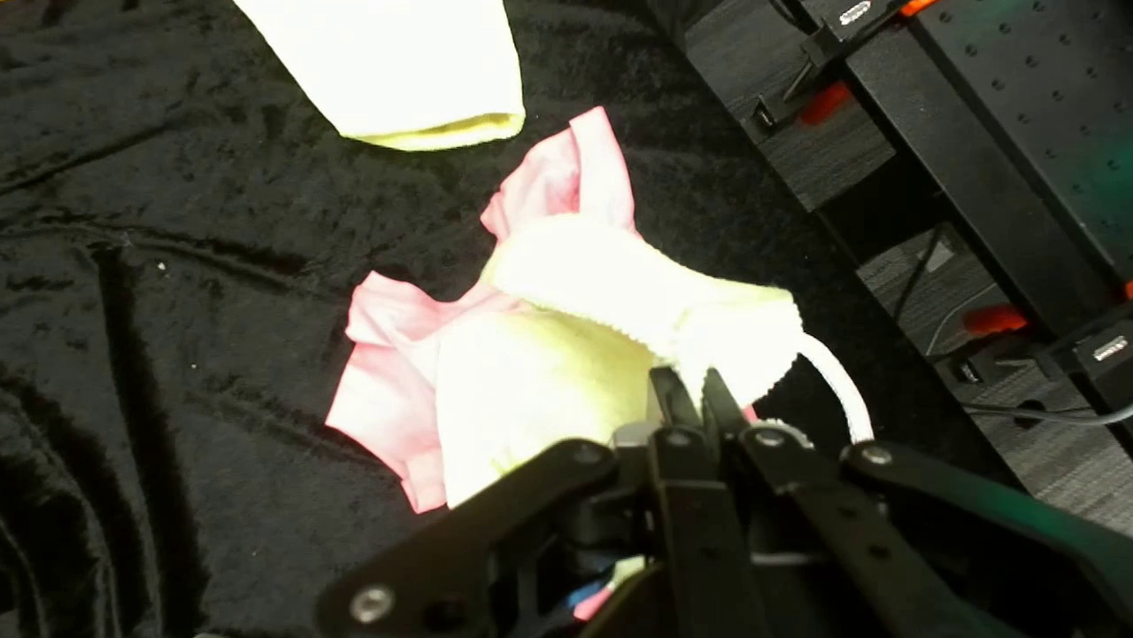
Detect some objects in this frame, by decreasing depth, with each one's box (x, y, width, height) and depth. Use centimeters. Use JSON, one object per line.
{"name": "yellow cloth", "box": [235, 0, 290, 151], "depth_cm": 44.8}
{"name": "pink cloth", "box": [327, 107, 309, 405], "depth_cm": 43.8}
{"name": "white rope", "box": [799, 334, 76, 109], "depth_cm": 43.1}

